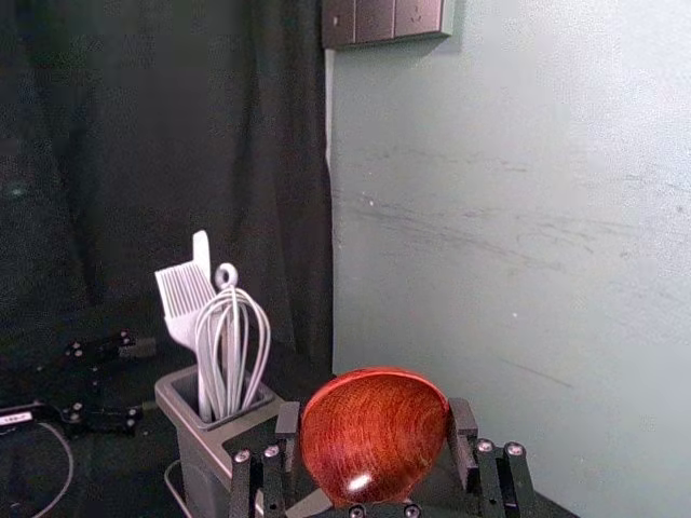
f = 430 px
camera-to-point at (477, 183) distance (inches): 27.8
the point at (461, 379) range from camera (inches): 32.2
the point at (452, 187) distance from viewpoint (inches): 29.1
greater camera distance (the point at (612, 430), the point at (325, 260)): point at (325, 260)
